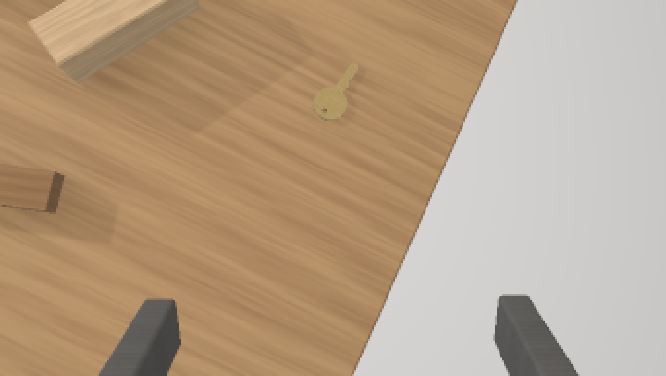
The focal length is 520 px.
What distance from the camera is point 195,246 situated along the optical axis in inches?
14.72

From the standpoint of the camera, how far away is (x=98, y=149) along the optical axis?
378 millimetres

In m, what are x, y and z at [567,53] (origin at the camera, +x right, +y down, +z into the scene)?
(0.531, -0.306, 1.170)

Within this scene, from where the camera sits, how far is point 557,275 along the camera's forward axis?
109.3 centimetres

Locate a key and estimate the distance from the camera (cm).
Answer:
(333, 96), 39.5 cm

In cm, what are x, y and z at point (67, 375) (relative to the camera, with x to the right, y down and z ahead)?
(-17.7, 12.4, 35.5)

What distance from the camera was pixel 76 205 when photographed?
0.37 meters

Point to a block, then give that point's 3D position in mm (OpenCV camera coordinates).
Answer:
(2, 186), at (-220, -2, 352)

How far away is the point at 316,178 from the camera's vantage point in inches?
15.29

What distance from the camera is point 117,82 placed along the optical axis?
386 mm

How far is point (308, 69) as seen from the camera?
0.40 meters

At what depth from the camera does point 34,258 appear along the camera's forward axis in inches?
14.31
